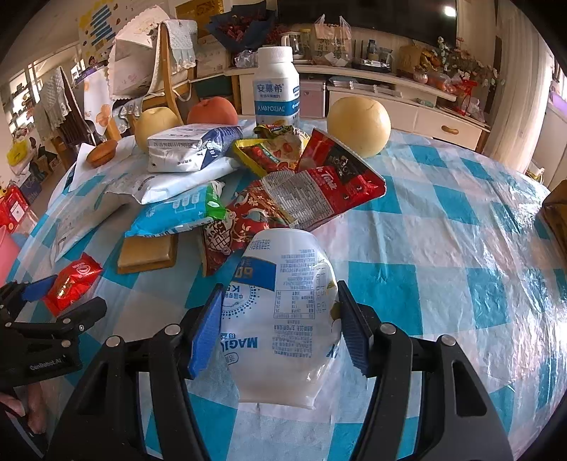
how far away is the spot at pixel (156, 173) from the camera in this shot
Measure in centimeters. Just the number.
16.7
Where along the depth axis is the spot at pixel (203, 199), counting from the camera in centimeters? Just the number.
14.6
How far does the camera sit from the spot at pixel (424, 100) in centimeters? Just the number.
93.3
Could you work out the distance between the spot at pixel (363, 287) and the spot at pixel (203, 199) in centimeters? Just the number.
12.9
